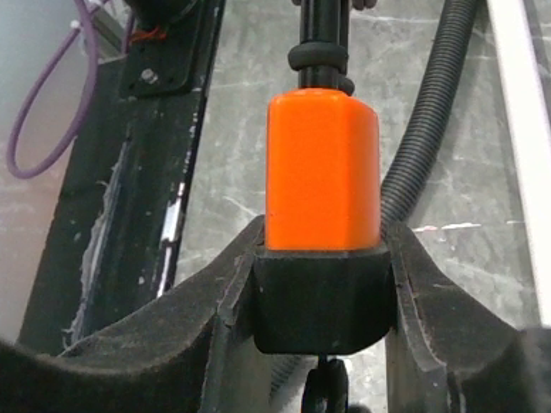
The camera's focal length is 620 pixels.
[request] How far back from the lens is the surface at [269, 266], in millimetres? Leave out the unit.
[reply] 102
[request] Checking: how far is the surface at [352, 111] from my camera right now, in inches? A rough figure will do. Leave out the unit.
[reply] 4
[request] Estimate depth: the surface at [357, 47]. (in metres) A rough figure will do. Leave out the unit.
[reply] 0.48
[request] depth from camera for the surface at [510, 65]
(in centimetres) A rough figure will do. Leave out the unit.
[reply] 38
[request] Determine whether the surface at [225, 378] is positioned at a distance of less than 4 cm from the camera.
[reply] no
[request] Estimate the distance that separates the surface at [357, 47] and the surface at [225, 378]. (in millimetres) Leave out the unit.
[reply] 427
